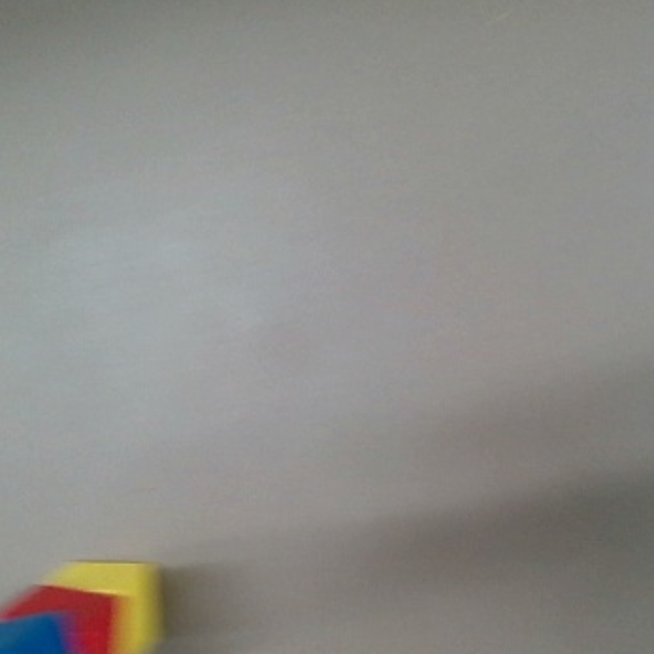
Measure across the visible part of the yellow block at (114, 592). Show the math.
Actual size ≈ 6.2 cm
Opposite edges: (93, 562), (153, 646)
Size in the image = √((153 − 93)² + (646 − 562)²) = 103 px
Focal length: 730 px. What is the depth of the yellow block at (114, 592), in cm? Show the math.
Distance = focal length × actual size / size in the image = 730 × 6.2 / 103 = 43.9 cm
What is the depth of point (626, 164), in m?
0.398
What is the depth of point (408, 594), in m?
0.435
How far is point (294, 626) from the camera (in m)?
0.442
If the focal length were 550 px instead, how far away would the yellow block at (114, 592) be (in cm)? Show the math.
Distance = focal length × actual size / size in the image = 550 × 6.2 / 103 = 33.1 cm
